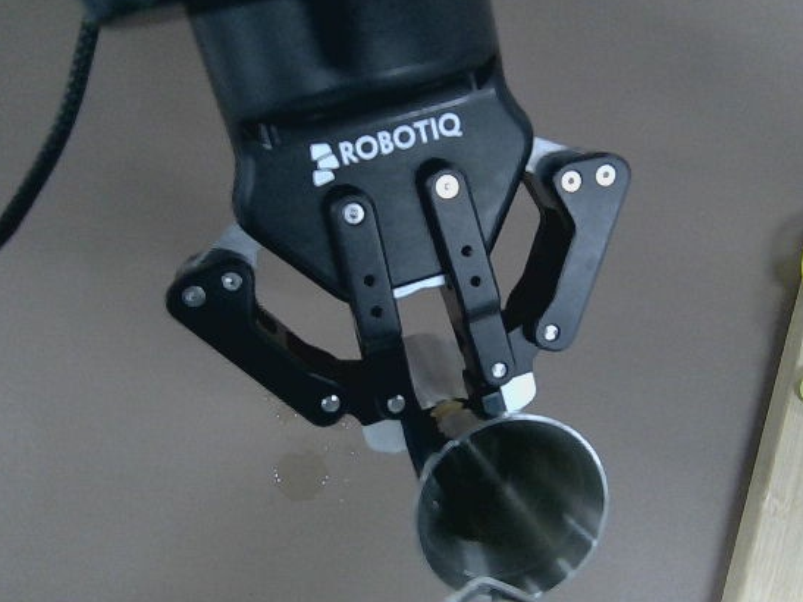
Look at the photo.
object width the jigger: 4.6 centimeters
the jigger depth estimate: 18.6 centimeters
